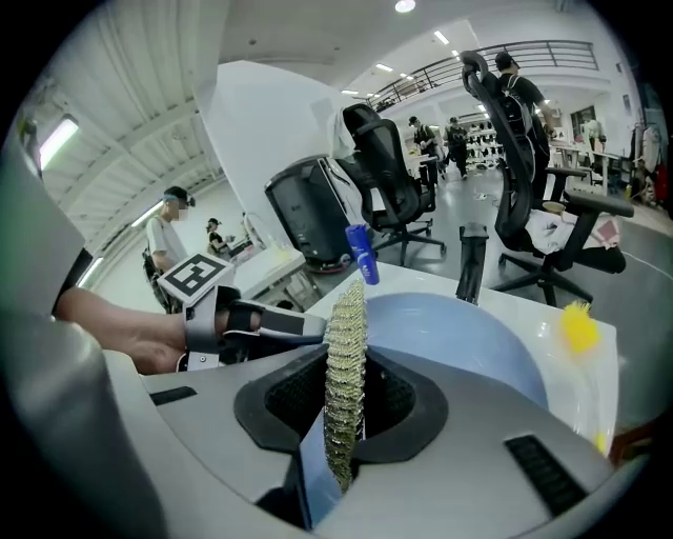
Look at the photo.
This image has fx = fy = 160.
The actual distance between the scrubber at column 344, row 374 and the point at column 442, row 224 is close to 1.96 metres.
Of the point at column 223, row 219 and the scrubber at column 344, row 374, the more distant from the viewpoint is the point at column 223, row 219.
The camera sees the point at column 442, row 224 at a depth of 1.60 metres.
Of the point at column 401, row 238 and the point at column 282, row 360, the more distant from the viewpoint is the point at column 401, row 238.
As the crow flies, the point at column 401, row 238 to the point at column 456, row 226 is 0.72 metres.
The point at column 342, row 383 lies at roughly 0.07 metres from the camera.
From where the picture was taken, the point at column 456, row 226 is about 1.46 metres away.
